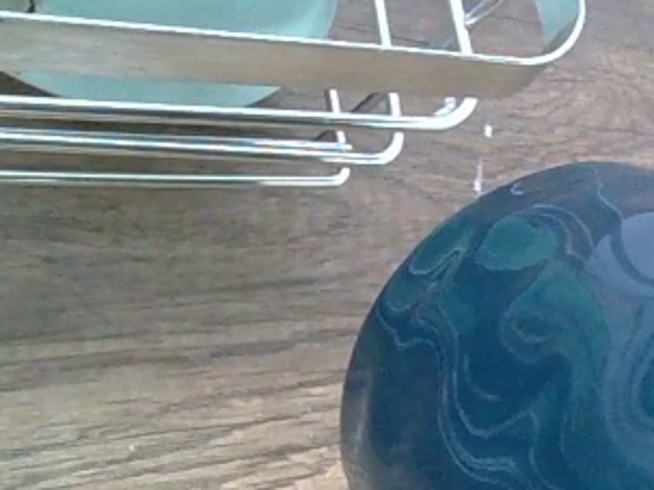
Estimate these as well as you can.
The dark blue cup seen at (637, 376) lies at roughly 3.0 inches from the camera.
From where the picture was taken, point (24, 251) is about 9.2 inches away.
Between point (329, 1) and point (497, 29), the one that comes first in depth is point (329, 1).
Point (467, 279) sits 4.3 inches from the camera.
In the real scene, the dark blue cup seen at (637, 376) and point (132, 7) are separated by 6.3 inches, point to point.
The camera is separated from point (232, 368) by 9.5 inches.
